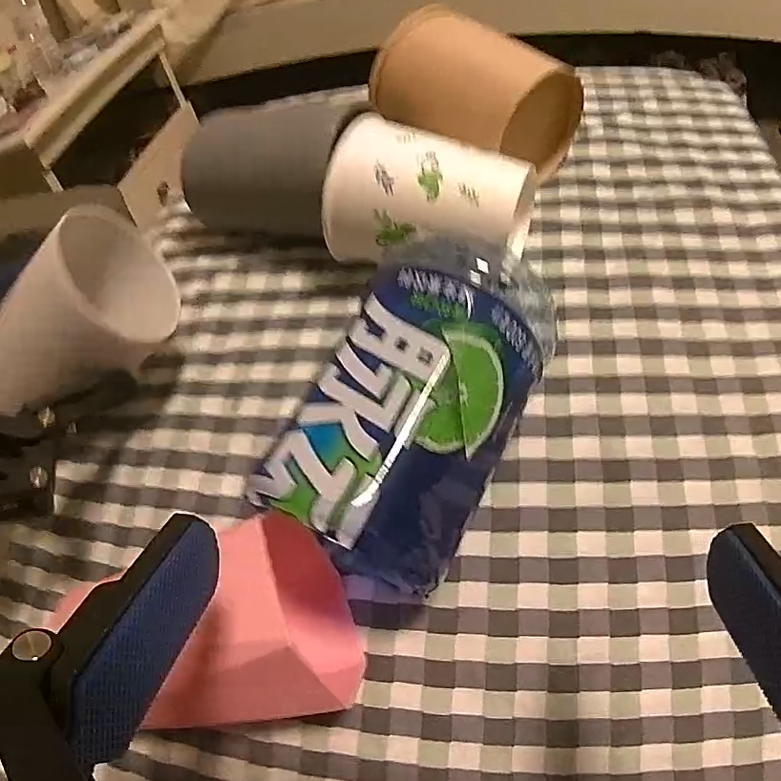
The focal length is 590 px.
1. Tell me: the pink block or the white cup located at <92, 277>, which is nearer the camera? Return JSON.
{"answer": "pink block"}
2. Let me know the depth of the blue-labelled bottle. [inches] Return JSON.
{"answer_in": 6.0}
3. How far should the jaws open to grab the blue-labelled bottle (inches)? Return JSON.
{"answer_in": 2.4}
